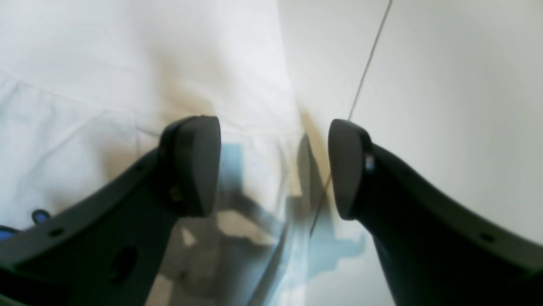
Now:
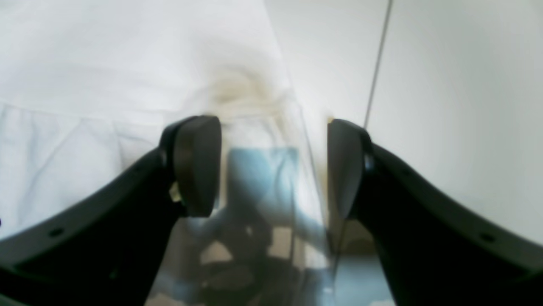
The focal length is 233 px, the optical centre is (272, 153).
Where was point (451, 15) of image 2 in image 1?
[400, 80]
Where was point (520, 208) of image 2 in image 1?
hidden
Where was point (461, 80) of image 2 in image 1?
[401, 126]
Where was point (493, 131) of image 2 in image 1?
[417, 164]
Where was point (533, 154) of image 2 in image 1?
[439, 183]
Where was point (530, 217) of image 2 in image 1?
hidden
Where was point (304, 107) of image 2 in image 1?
[292, 132]
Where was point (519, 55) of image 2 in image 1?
[439, 115]
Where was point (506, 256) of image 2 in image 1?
on the gripper
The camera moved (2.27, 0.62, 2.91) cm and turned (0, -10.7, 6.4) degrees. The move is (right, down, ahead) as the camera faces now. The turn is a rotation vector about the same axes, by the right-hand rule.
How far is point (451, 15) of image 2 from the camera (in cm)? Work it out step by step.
In image 1: (400, 80)
Lens distortion: small
With the camera's turn undone = (400, 80) rotated by (0, 10.7, -6.4) degrees = (453, 52)
Disparity in y = 52 - 15 = 37 px
Pixels from centre = 52 - 153 = -101 px
Depth = (focal length * move down - pixels from centre * move ahead) / disparity = (233 * 0.62 - (-101) * 2.91) / 37 = (144.46 - (-293.91)) / 37 = 438.37 / 37 = 11.8 cm
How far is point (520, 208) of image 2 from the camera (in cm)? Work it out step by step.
In image 1: hidden, so can't triangulate
Depth ≈ 11.6 cm
